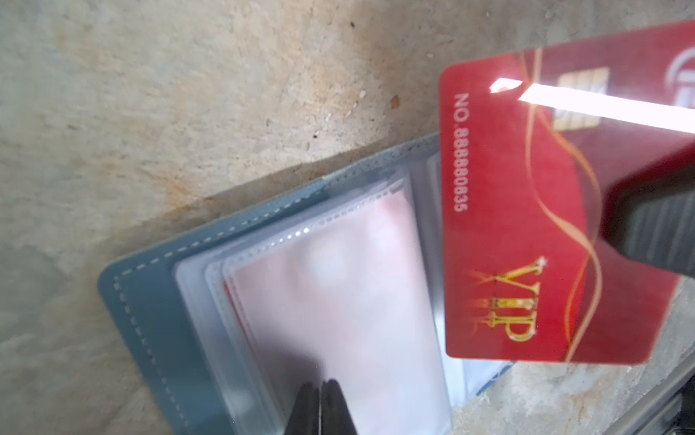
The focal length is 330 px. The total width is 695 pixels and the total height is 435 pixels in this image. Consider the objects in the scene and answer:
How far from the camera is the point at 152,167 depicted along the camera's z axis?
7.4cm

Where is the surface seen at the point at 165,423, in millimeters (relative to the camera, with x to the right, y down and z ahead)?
(-50, 52, 87)

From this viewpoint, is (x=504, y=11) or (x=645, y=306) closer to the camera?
(x=645, y=306)

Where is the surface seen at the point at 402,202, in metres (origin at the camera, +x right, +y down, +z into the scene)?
(0.015, -0.004, 0.096)

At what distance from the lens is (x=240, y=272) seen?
3.10 inches

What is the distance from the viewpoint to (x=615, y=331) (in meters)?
0.10

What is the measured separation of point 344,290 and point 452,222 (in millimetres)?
34

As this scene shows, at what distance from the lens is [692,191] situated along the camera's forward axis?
0.07 m

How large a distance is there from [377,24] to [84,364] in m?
0.11

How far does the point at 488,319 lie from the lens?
104 millimetres

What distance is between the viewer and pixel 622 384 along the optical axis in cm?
23.9

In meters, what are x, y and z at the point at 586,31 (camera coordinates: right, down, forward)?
(0.098, -0.072, 0.145)

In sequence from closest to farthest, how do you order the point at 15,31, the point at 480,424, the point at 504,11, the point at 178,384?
the point at 15,31 < the point at 178,384 < the point at 504,11 < the point at 480,424

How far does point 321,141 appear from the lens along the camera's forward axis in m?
0.09

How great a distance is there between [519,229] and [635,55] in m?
0.04

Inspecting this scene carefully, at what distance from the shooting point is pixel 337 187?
0.302ft

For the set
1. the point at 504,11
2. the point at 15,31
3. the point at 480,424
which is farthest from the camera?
the point at 480,424

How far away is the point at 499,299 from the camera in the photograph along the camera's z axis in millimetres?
100

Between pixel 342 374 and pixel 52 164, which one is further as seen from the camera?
pixel 342 374

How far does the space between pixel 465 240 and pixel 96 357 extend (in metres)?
0.10

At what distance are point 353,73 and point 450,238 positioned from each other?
0.167 ft

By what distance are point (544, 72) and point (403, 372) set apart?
3.44 inches

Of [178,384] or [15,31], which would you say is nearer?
[15,31]
